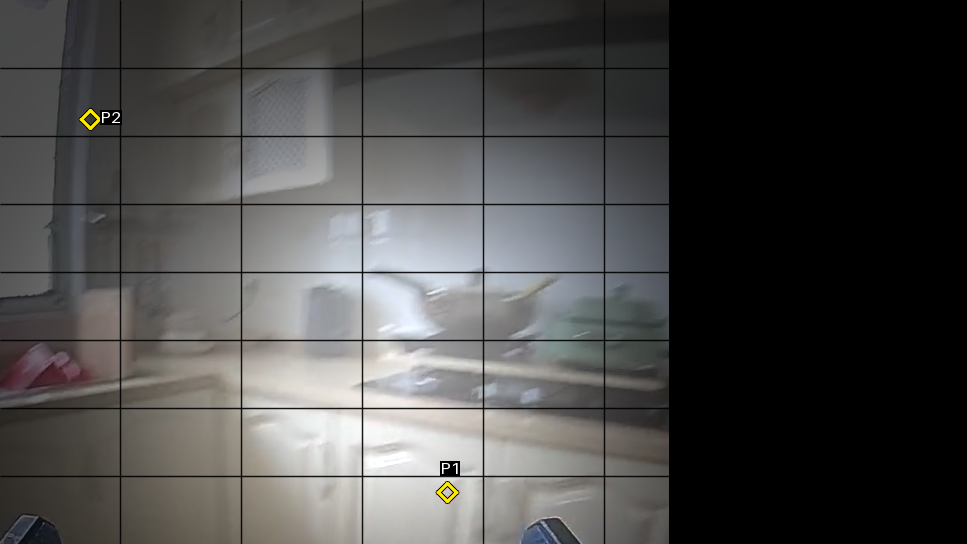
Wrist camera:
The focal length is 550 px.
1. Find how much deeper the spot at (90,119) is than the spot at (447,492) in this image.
Roughly 0.72 m.
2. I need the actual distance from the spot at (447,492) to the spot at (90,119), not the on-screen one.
Roughly 1.66 m.
